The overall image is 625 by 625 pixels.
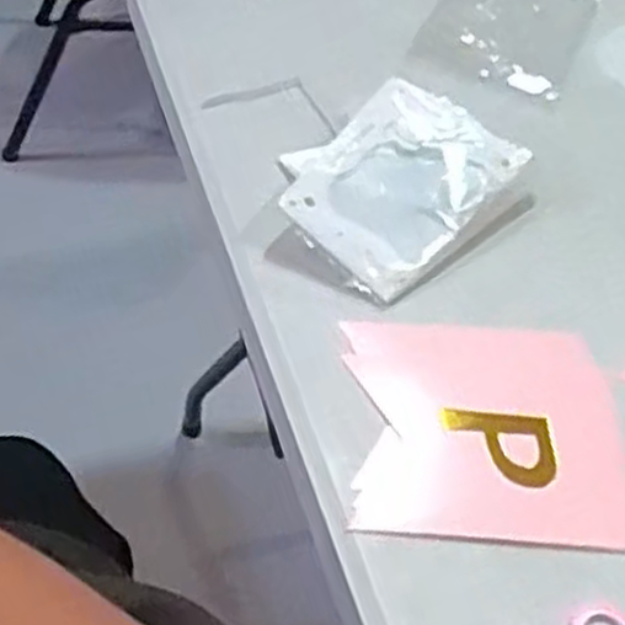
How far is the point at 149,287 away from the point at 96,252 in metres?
0.116

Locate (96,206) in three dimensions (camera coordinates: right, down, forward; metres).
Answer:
(-0.383, -0.189, 1.670)

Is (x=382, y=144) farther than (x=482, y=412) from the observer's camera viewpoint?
Yes

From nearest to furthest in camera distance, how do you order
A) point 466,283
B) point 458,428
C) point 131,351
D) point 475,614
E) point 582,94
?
1. point 475,614
2. point 458,428
3. point 466,283
4. point 582,94
5. point 131,351

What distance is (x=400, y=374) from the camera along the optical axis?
63.1cm

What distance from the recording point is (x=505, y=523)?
57.7cm

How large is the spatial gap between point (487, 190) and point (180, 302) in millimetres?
972

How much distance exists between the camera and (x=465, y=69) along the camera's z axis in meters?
0.833

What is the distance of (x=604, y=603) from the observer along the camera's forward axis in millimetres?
557

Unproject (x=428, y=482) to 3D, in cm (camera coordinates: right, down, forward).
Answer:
(6.7, 9.9, 58.8)

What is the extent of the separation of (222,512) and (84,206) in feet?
2.082

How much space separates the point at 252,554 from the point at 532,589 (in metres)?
0.805

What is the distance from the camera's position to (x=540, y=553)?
0.570 metres

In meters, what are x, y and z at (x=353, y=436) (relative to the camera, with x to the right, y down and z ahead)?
(0.024, 0.073, 0.596)

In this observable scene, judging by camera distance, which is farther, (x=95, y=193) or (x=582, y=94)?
(x=95, y=193)

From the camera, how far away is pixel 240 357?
51.59 inches

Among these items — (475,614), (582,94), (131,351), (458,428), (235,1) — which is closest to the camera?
(475,614)

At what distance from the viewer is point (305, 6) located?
0.987 m

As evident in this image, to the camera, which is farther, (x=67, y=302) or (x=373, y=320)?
(x=67, y=302)

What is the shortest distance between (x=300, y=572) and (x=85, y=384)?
24.10 inches

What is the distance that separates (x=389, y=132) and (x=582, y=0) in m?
0.323

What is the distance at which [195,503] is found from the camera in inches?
52.59

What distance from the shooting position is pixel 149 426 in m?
1.638
